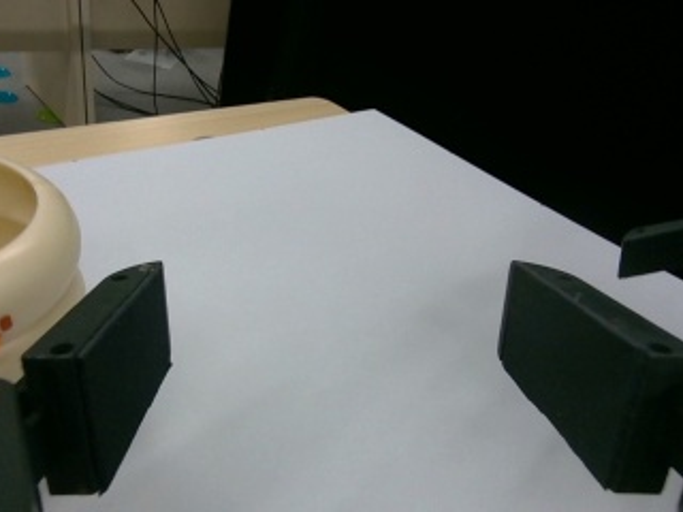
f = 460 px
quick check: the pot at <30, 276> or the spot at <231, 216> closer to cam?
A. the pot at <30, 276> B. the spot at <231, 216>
A. the pot at <30, 276>
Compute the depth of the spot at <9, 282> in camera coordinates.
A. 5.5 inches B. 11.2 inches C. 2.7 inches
A. 5.5 inches
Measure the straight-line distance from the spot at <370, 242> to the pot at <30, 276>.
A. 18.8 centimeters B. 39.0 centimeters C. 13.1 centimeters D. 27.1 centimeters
D. 27.1 centimeters
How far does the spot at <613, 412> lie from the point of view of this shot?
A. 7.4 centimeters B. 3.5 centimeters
A. 7.4 centimeters
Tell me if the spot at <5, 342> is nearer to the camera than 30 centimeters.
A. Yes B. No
A. Yes
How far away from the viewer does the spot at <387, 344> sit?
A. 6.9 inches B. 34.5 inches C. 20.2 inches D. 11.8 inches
D. 11.8 inches
